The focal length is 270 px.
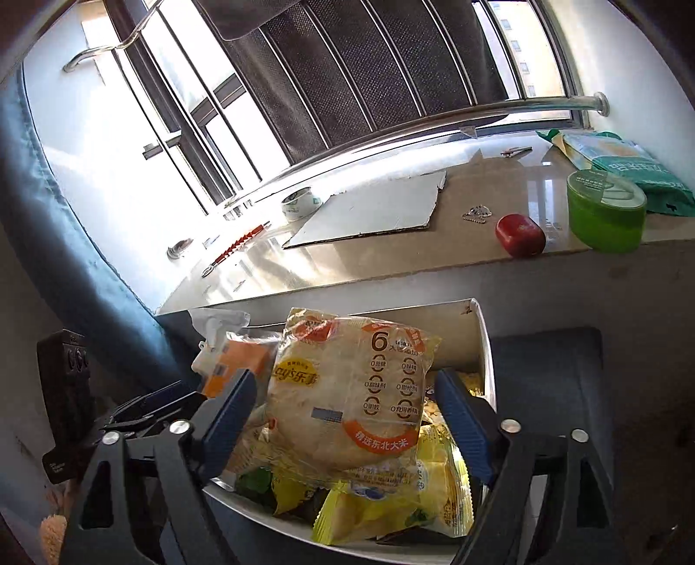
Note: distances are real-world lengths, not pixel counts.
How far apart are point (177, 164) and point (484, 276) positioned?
0.941 metres

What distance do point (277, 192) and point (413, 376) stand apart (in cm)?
78.0

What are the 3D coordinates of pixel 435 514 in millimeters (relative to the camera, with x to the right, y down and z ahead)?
(59, 137, 122)

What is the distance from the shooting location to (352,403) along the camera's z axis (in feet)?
0.338

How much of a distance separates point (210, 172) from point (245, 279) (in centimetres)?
65.1

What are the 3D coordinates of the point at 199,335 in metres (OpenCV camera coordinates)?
(-0.334, 0.083, 0.555)

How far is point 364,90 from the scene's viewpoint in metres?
0.483

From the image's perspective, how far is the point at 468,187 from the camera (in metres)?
0.360

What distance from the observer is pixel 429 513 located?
0.123 metres

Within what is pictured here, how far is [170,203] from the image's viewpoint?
0.685m

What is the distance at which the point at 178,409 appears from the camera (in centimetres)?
15.0

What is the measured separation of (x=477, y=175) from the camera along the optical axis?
1.240 feet

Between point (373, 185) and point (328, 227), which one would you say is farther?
point (373, 185)

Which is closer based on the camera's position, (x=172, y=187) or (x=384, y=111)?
(x=384, y=111)

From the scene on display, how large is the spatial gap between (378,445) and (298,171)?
2.395 feet

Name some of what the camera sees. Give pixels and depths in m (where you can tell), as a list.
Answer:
- box [482,348]
- pale rice-cracker packet [348,391]: 0.106 m

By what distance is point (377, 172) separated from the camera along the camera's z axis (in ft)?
1.921

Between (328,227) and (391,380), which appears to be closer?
(391,380)
